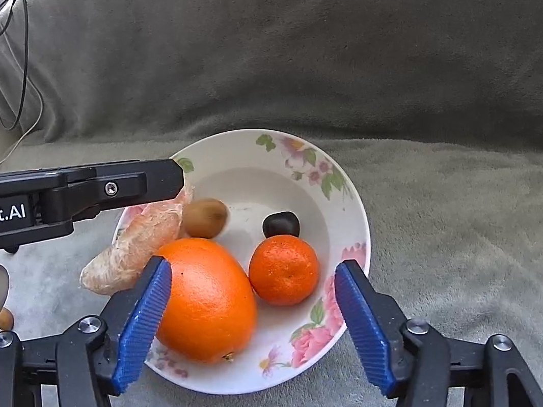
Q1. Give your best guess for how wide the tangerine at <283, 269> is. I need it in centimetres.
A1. 4.1cm.

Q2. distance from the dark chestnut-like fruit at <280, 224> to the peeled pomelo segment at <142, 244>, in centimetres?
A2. 8.8cm.

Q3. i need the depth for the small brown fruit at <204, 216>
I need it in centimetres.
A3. 20.4cm.

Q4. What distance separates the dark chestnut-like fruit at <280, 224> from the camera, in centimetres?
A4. 19.6cm.

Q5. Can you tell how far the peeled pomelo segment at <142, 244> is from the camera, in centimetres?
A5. 18.7cm.

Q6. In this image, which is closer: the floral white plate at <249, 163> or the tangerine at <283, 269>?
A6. The tangerine.

